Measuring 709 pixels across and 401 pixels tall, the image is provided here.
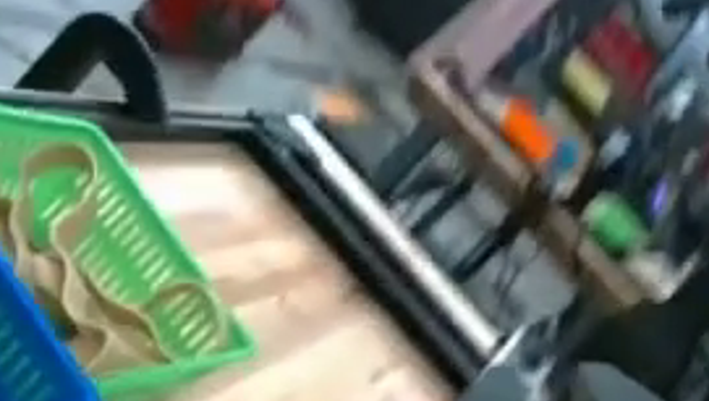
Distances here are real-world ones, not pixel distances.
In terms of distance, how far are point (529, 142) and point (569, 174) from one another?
0.13m

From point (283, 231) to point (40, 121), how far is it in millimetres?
278

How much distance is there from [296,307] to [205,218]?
8.8cm

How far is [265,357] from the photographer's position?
528 millimetres

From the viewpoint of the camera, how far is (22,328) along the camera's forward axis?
0.32 meters

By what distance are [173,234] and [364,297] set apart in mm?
287

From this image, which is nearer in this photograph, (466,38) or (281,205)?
(281,205)

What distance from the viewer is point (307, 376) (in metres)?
0.55

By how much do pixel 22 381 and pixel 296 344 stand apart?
262 millimetres

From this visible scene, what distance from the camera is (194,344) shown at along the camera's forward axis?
40.5cm

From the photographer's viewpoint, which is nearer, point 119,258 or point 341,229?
point 119,258

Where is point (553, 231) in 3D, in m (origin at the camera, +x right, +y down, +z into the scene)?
(0.406, 0.064, 1.693)

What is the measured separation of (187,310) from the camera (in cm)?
41.6

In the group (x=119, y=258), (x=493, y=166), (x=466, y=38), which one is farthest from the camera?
(x=466, y=38)

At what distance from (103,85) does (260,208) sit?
0.15 metres

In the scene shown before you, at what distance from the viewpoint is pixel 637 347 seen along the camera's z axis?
624mm

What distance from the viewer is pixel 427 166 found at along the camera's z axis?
1.90 metres

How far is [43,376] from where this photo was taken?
12.47 inches

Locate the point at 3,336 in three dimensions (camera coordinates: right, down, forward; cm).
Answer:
(-12.6, 5.0, 32.6)

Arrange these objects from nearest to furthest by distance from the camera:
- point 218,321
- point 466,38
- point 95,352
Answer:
point 95,352 → point 218,321 → point 466,38

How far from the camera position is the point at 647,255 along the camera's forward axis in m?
1.93

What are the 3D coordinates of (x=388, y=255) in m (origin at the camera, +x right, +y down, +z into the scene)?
(0.032, 0.050, 0.762)

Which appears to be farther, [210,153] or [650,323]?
[210,153]
